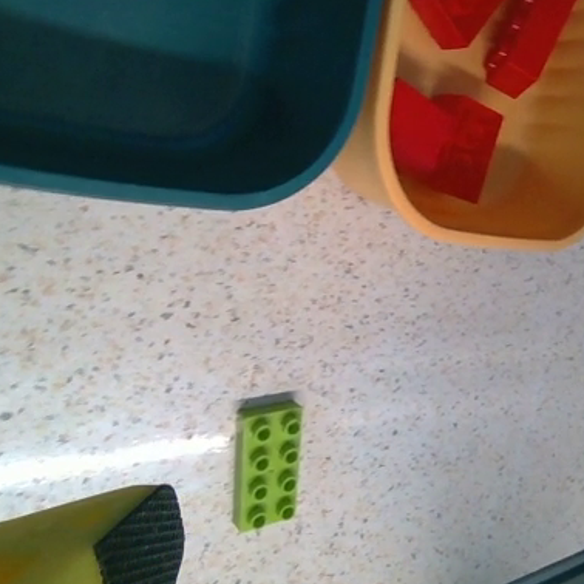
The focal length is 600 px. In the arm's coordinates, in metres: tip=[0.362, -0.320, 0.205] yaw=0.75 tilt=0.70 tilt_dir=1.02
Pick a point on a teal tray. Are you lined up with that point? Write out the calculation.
Teal tray: at (118, 113)
Where the gripper would land, going straight down: (88, 273)
Gap right in the picture ~ 0.018 m
Gap up in the picture ~ 0.061 m
Picture right, in the arm's axes = (cos(yaw), sin(yaw)) = (cos(0.75), sin(0.75)) = (0.732, 0.682)
Picture up, in the arm's axes = (-sin(yaw), cos(yaw)) = (-0.682, 0.732)
Move = gap right * picture right + gap up * picture up = 0.018 * (0.732, 0.682) + 0.061 * (-0.682, 0.732) = (-0.028, 0.057) m
Target = tip + move = (0.362, -0.320) + (-0.028, 0.057) = (0.334, -0.263) m
Length of the move = sqrt((-0.028)**2 + 0.057**2) = 0.064 m
Lined up (within 0.02 m)? 0.064 >= 0.02, so no
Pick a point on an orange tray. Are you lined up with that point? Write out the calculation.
Orange tray: at (566, 190)
Where the gripper would land, going straight down: (88, 273)
Gap right in the picture ~ 0.237 m
Gap up in the picture ~ 0.018 m
Picture right, in the arm's axes = (cos(yaw), sin(yaw)) = (cos(0.75), sin(0.75)) = (0.732, 0.682)
Picture up, in the arm's axes = (-sin(yaw), cos(yaw)) = (-0.682, 0.732)
Move = gap right * picture right + gap up * picture up = 0.237 * (0.732, 0.682) + 0.018 * (-0.682, 0.732) = (0.161, 0.175) m
Target = tip + move = (0.362, -0.320) + (0.161, 0.175) = (0.523, -0.145) m
Length of the move = sqrt(0.161**2 + 0.175**2) = 0.238 m
Lined up (within 0.02 m)? 0.238 >= 0.02, so no
